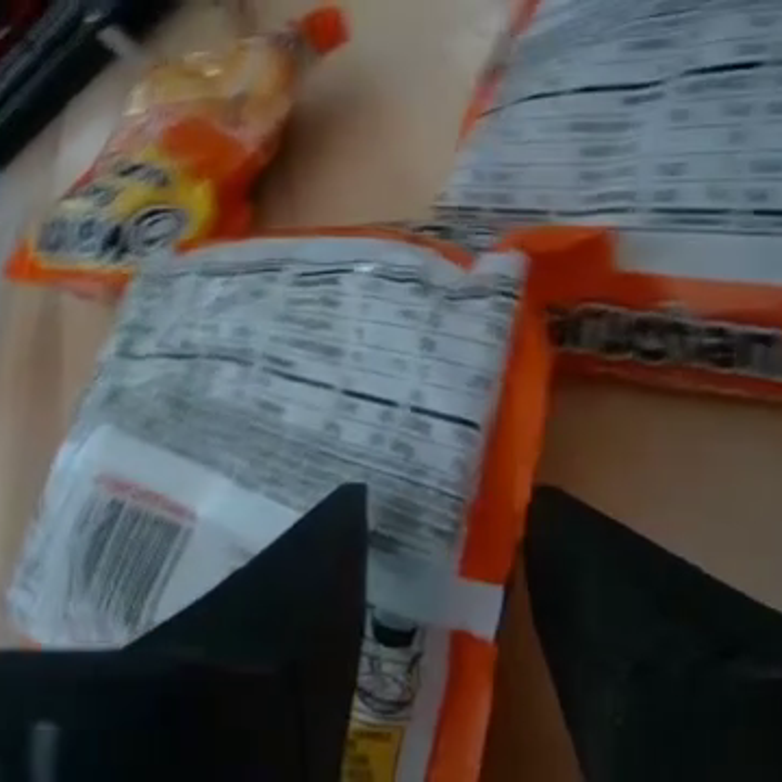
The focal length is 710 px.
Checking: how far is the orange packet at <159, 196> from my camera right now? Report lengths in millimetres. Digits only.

215

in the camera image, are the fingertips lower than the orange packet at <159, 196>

yes

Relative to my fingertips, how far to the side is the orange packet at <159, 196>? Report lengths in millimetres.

left by 82

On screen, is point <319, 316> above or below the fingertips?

above

